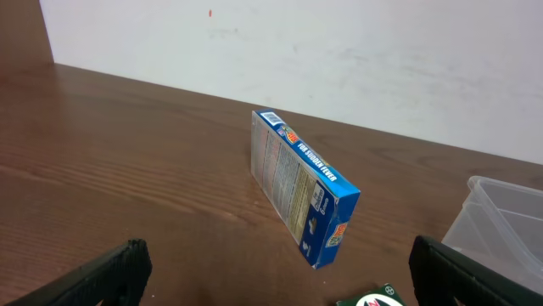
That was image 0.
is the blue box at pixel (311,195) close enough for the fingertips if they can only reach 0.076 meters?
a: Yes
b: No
b: No

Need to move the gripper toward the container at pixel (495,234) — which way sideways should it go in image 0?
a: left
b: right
b: right

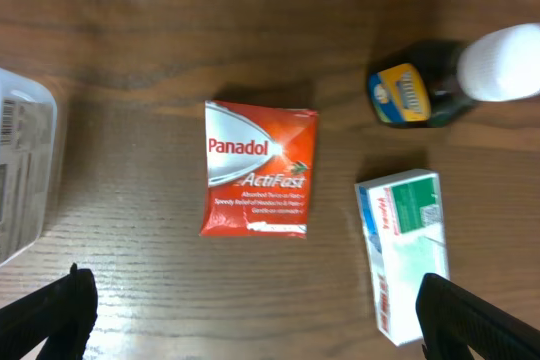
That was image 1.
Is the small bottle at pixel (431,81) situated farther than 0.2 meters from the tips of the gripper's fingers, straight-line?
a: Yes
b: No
b: No

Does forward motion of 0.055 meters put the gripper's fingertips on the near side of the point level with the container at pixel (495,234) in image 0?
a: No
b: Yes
b: Yes

